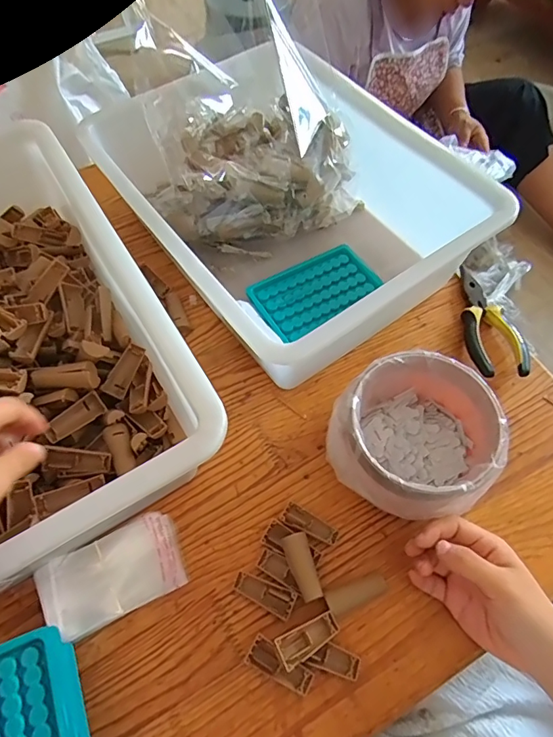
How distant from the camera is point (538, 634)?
309 mm

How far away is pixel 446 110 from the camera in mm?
1091

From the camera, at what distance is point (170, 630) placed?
36.2 cm

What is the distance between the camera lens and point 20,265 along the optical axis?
0.47 meters

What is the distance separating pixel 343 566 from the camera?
1.248 feet

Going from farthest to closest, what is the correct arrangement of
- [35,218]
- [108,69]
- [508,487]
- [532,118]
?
[532,118]
[108,69]
[35,218]
[508,487]

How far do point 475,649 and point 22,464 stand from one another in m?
0.35

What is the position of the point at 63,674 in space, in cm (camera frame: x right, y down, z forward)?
(-14.8, 21.3, 32.5)

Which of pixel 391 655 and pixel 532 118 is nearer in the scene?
pixel 391 655

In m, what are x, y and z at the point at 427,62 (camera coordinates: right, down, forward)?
(0.326, -0.661, 1.007)

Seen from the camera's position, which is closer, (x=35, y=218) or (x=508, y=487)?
(x=508, y=487)

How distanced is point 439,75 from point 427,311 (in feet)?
2.75

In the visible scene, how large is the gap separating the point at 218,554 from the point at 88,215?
0.31 meters

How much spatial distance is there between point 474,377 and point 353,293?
0.543 ft

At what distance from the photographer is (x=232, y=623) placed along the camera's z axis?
36.4cm

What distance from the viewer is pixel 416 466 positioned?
0.40 metres

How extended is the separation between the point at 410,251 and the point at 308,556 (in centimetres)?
35.1

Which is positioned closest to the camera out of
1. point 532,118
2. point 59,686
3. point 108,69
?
point 59,686

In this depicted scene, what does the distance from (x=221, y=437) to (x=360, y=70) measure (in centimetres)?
92.8

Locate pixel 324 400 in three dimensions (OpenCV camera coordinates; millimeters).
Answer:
(48, 31, 459)

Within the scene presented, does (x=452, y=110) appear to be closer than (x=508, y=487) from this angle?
No

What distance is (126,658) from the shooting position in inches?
13.93

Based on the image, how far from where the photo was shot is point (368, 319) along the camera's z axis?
0.43 metres
